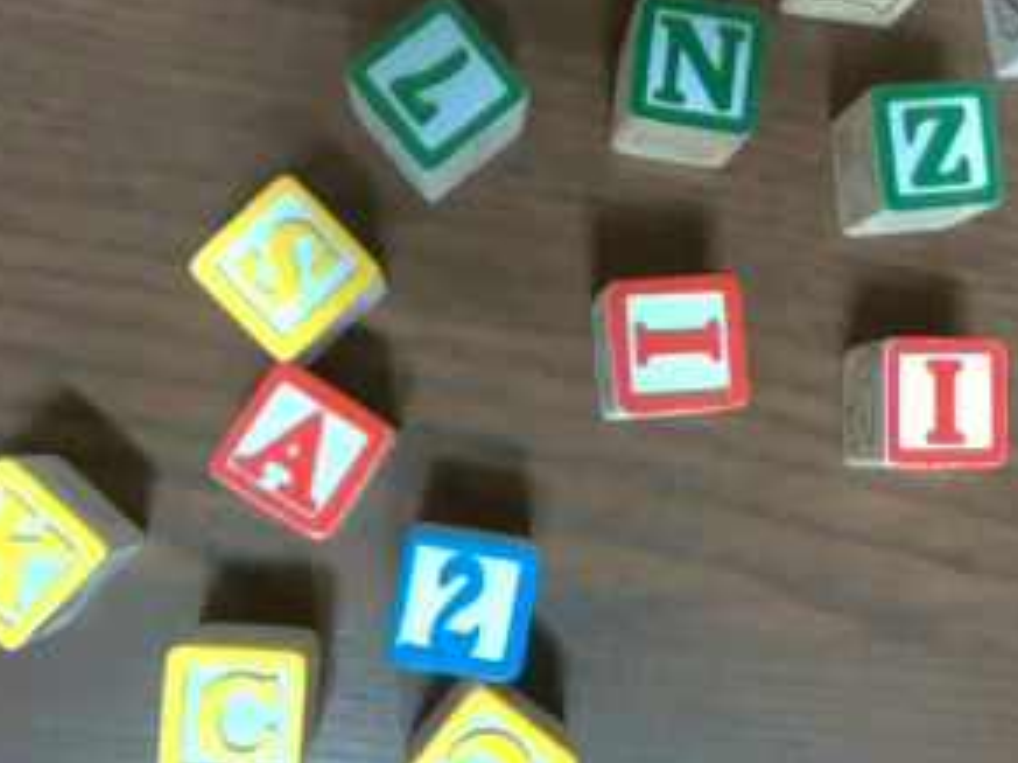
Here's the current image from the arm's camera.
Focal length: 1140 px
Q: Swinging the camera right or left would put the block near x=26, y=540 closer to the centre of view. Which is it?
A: left
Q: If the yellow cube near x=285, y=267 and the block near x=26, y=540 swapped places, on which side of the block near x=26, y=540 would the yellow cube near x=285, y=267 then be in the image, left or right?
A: left
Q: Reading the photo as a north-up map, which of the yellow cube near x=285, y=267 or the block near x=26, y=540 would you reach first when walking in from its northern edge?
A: the yellow cube
